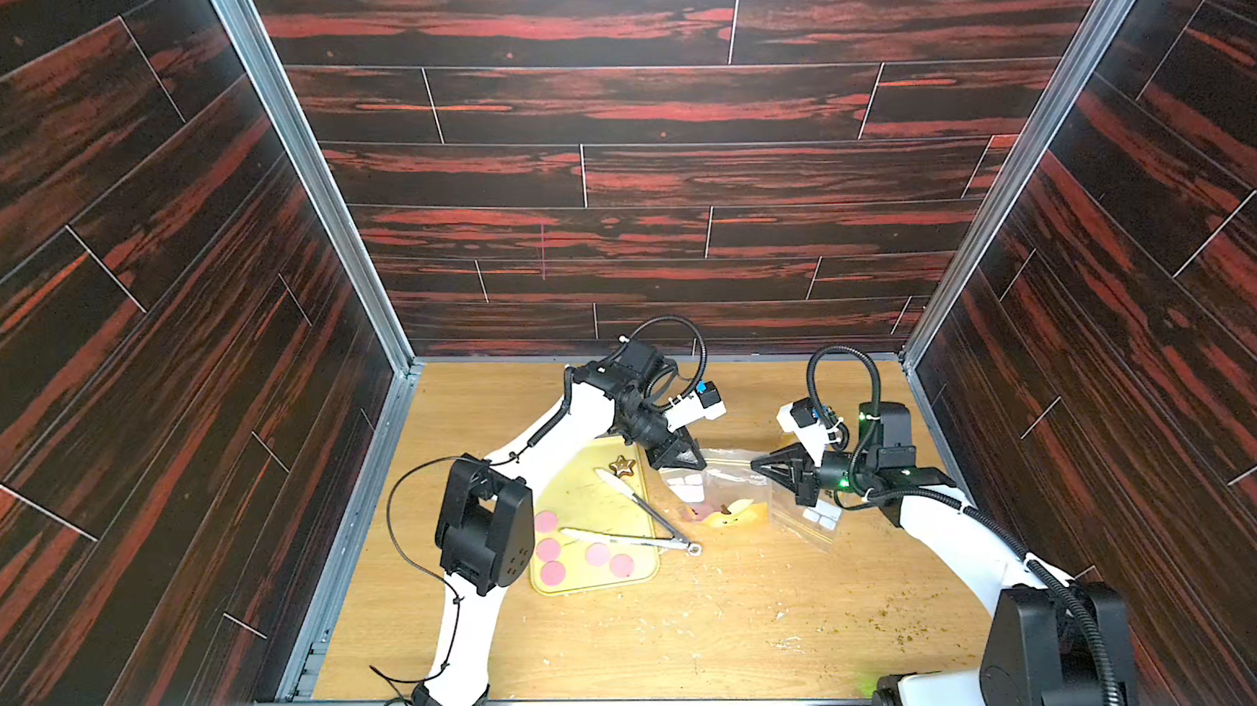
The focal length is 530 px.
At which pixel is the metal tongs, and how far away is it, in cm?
(672, 540), 91.0 cm
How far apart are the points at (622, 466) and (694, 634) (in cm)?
33.0
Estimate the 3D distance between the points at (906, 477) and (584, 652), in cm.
54.3
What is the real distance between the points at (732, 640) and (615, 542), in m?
0.24
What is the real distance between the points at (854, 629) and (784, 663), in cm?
13.1
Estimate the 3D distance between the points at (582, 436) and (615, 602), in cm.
38.1
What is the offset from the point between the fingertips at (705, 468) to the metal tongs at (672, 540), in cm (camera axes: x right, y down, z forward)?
-4.7, 13.1, 6.3
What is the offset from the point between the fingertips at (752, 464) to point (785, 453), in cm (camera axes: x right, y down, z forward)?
3.9, -2.1, -4.2
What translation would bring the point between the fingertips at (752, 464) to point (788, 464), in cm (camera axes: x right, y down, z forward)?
4.0, -0.6, -5.6
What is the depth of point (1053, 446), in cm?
83.1
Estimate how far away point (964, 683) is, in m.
0.54
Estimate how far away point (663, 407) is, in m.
0.79
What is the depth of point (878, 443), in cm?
69.1
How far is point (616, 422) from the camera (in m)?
0.69
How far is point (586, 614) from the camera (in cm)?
86.5
